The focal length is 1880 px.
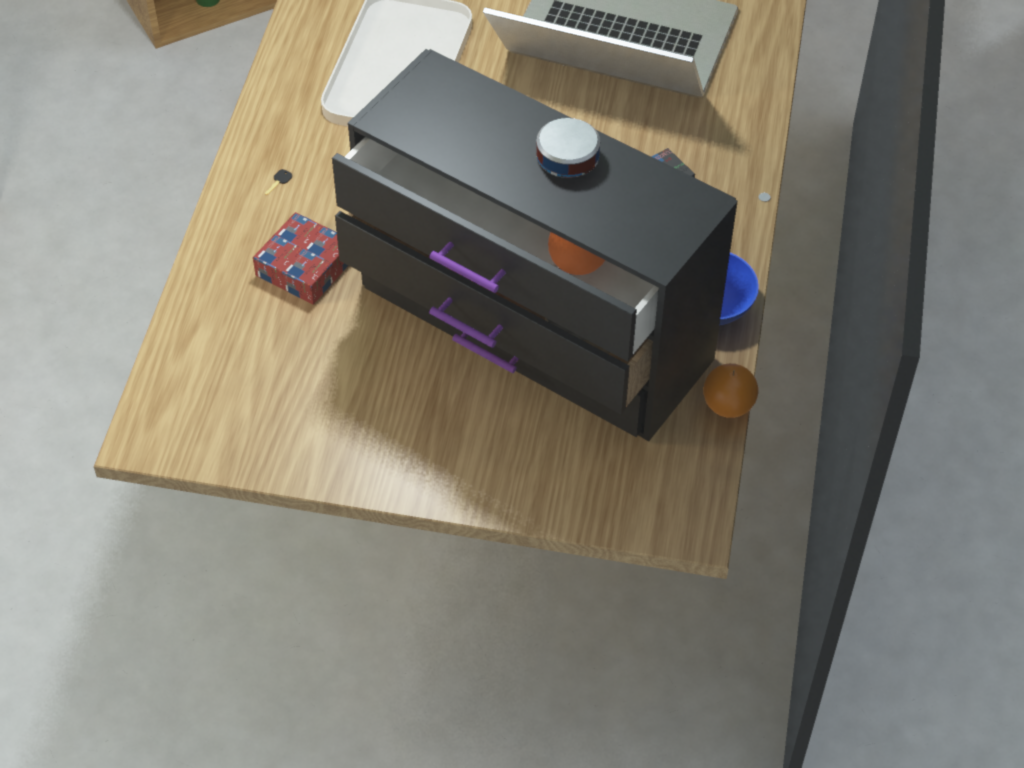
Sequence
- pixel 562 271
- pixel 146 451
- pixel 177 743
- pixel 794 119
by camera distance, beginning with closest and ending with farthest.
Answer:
pixel 562 271 < pixel 146 451 < pixel 177 743 < pixel 794 119

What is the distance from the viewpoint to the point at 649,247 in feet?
7.977

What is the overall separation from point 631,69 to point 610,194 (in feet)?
1.973

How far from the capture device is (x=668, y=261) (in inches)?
95.16

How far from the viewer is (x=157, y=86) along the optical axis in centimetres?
402.6

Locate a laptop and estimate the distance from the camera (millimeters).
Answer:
(627,22), 3175 millimeters

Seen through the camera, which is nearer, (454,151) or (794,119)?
(454,151)

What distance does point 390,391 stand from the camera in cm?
271.4

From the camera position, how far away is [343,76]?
310.6 centimetres

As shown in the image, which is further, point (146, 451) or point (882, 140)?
point (882, 140)

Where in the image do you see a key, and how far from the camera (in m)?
(280,179), 2.963 m

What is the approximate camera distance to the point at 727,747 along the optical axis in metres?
3.089

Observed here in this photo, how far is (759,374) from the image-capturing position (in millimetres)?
3560

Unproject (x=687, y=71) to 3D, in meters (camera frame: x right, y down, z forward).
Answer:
(0.275, -0.489, 2.935)

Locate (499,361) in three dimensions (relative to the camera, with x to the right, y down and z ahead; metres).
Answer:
(-0.018, -0.032, 2.666)

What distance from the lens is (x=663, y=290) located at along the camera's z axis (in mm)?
2400

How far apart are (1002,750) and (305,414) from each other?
130.0cm

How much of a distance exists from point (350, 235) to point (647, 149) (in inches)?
23.77

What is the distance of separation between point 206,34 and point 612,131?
55.88 inches
